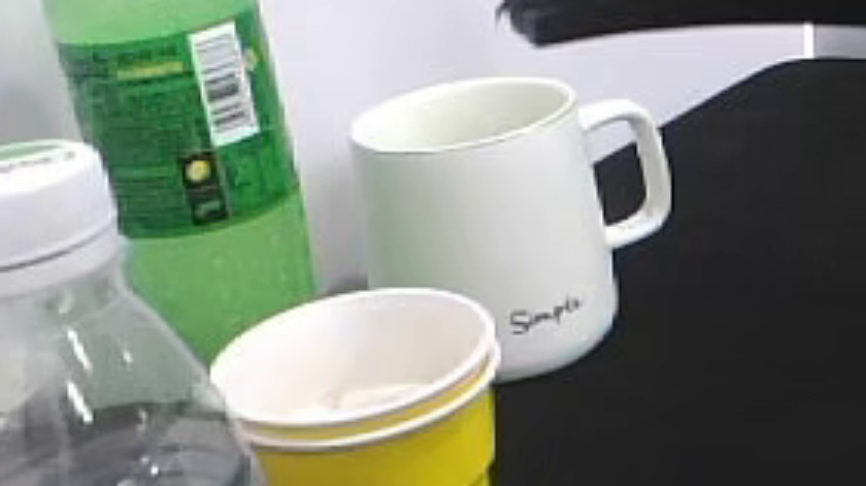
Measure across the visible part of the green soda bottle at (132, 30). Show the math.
Real size ~ 5.8 cm
Endpoints: (57, 49), (255, 0)
Apparent size = sqrt((255 - 57)**2 + (49 - 0)**2) = 204 px
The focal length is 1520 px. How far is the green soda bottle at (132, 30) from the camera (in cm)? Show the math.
Distance = focal length * real size / apparent size = 1520 * 5.8 / 204 = 43.2 cm
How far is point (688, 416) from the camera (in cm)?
47.9
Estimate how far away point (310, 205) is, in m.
0.591
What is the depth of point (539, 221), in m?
0.514
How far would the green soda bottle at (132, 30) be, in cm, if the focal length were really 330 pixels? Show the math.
Distance = focal length * real size / apparent size = 330 * 5.8 / 204 = 9.4 cm
